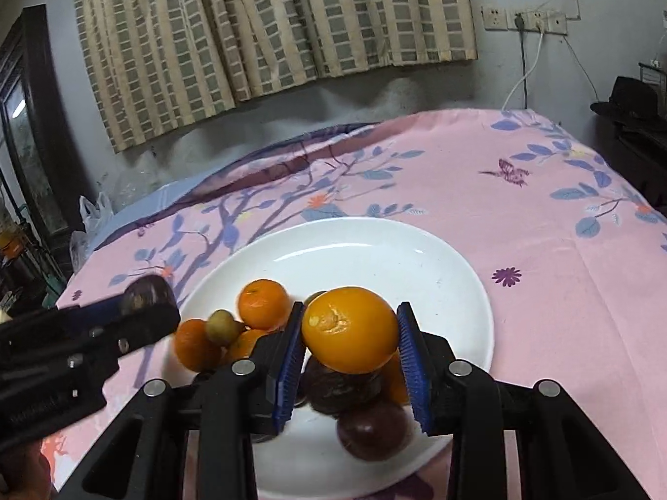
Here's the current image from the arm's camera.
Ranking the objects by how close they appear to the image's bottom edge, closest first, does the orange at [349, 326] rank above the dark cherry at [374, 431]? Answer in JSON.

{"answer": "no"}

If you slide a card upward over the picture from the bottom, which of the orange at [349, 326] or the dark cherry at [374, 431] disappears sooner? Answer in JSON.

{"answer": "the dark cherry"}

